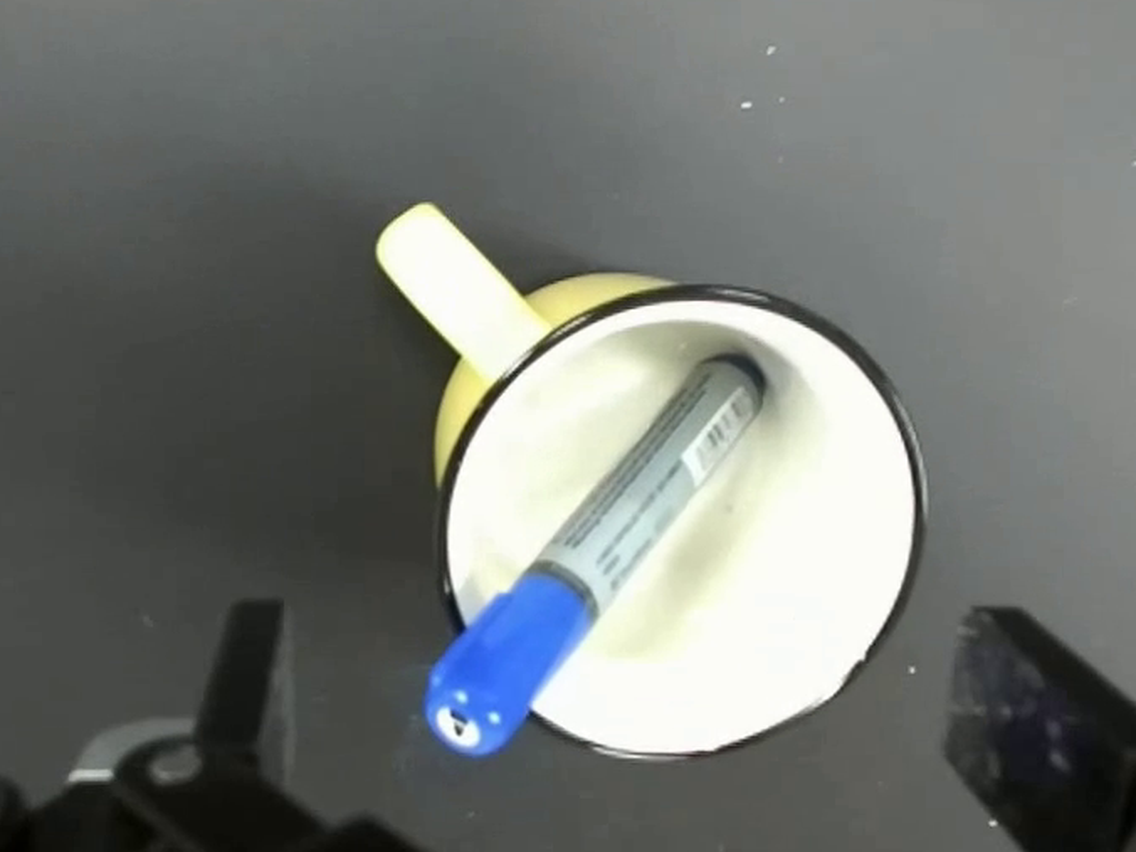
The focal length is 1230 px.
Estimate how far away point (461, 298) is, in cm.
24.1
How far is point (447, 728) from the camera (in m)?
0.229
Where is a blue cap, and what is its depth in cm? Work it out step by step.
Pixel: (499, 661)
Edges: (444, 740), (560, 581)
Apparent span = sqrt((560 - 444)^2 + (740 - 581)^2) = 197 px
True span: about 4.0 cm
Depth = focal length * true span / apparent span = 1230 * 4.0 / 197 = 25.0 cm
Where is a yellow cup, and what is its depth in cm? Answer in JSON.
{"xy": [746, 622], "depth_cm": 27.0}
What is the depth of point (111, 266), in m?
0.308
